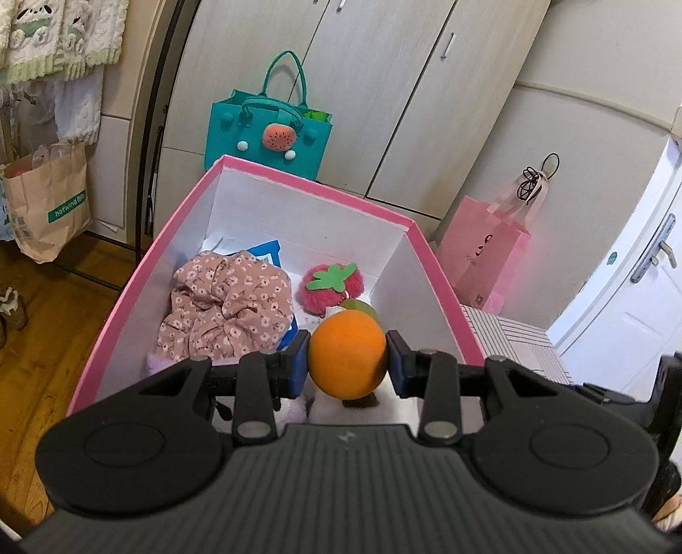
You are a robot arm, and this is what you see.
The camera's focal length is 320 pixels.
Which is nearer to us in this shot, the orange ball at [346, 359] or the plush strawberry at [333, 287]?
orange ball
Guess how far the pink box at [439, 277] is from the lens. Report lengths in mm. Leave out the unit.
257
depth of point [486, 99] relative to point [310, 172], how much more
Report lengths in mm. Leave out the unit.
131
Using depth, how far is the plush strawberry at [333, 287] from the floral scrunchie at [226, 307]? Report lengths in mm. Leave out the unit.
119
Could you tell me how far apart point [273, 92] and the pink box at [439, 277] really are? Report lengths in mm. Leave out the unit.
798
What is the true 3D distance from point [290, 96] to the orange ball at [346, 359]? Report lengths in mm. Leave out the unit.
884
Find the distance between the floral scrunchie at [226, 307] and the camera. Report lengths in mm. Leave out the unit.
196
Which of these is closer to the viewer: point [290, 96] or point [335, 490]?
point [335, 490]
